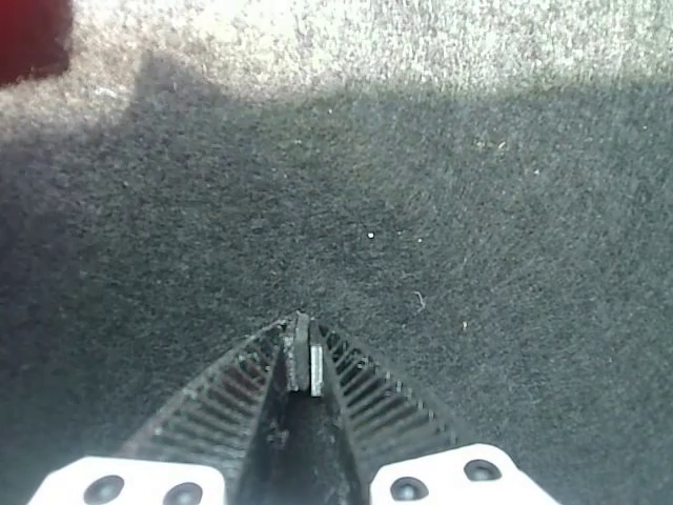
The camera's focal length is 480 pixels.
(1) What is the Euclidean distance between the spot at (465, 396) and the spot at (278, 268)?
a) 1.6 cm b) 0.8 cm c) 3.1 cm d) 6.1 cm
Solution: d
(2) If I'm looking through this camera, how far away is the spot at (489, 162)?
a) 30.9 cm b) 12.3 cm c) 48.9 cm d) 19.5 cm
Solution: b
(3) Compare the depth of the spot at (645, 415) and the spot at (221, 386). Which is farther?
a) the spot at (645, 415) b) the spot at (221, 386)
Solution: a
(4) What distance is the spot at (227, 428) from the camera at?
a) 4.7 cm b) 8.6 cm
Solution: b
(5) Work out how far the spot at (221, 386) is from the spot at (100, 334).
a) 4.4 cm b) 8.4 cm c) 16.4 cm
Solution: a
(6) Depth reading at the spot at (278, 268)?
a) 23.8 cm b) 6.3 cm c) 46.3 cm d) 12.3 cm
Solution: d
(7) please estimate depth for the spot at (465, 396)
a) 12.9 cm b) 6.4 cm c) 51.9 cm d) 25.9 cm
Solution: a
